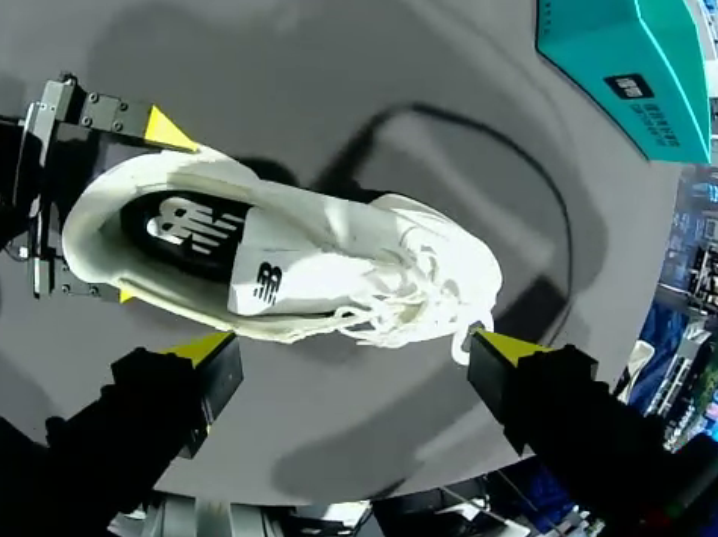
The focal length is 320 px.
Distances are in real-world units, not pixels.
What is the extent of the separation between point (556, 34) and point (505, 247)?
0.786ft

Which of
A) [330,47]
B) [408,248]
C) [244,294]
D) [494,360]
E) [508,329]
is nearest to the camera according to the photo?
[494,360]

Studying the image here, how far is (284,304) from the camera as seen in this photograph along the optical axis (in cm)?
15.2

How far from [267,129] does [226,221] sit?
77 mm

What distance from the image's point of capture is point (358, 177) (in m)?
0.238

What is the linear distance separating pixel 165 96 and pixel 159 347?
200 millimetres

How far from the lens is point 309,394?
0.927 ft

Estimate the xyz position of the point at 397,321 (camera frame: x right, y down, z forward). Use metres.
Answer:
(0.023, 0.032, 0.188)

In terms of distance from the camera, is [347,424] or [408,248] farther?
[347,424]

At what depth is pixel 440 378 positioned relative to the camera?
328 mm

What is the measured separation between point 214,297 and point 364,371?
172 millimetres

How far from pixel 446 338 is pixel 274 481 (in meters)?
0.260

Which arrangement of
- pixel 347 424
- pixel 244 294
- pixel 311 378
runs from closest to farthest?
pixel 244 294 → pixel 311 378 → pixel 347 424

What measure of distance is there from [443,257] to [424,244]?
0.019 m

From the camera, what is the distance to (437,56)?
226 millimetres

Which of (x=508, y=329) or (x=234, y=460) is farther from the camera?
(x=508, y=329)

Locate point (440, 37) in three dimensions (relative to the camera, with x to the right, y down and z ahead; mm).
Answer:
(73, -199, 221)

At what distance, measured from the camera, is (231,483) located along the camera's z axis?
0.963 ft

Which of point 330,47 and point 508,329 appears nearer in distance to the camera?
point 330,47

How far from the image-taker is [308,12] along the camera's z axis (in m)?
0.186

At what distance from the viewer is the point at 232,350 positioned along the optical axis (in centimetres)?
10.3

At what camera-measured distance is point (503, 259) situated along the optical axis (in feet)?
1.009

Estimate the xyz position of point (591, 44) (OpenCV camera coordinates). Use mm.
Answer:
(234, -208, 194)
